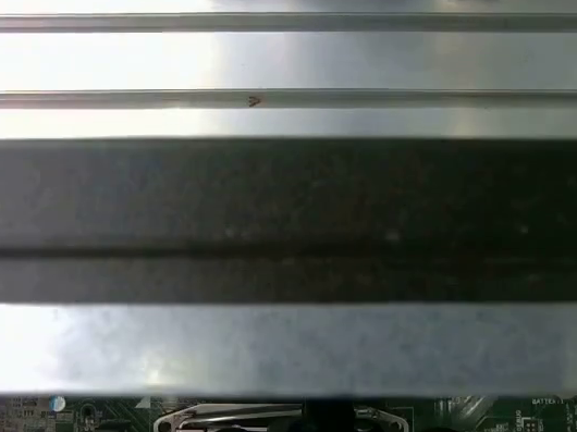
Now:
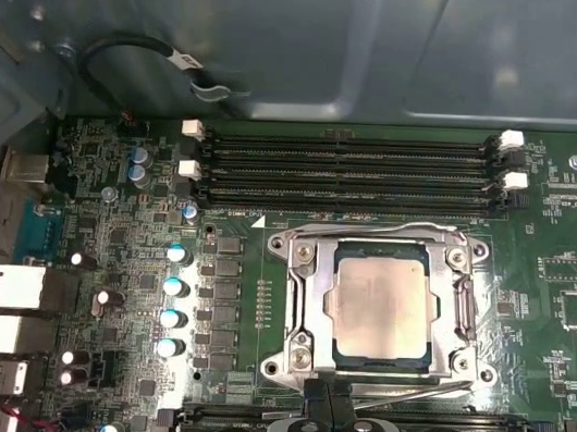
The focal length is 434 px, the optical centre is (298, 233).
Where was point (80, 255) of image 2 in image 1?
out of view
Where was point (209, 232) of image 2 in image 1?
[88, 416]
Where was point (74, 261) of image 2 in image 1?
out of view
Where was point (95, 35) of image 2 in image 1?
out of view
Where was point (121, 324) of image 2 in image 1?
out of view
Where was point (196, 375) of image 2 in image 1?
out of view
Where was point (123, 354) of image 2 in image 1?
out of view
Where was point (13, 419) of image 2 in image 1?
out of view
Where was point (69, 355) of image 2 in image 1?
out of view
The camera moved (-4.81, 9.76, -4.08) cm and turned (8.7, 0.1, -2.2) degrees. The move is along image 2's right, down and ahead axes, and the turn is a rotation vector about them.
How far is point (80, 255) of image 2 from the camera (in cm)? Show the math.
In image 1: out of view, so can't triangulate
Depth by eye ≈ 18.8 cm
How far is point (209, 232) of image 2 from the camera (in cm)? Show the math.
In image 1: (88, 416)
Lens distortion: small
Without the rotation = (88, 416) rotated by (-8.7, -0.1, 2.2) degrees = (61, 491)
Parallax in y = 491 - 232 = 259 px
Pixels from centre = 491 - 233 = 258 px
Depth = (focal length * move down - pixels from centre * move ahead) / parallax = (434 * 9.76 - 258 * (-4.08)) / 259 = (4235.84 - (-1052.64)) / 259 = 5288.48 / 259 = 20.4 cm
